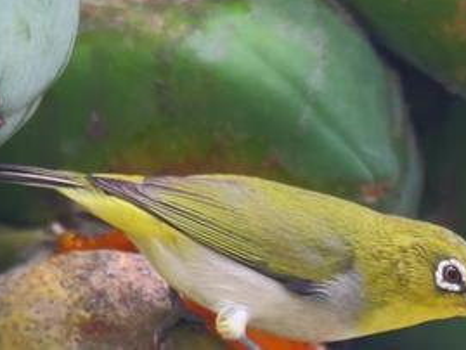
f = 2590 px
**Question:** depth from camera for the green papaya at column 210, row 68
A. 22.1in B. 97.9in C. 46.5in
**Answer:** A

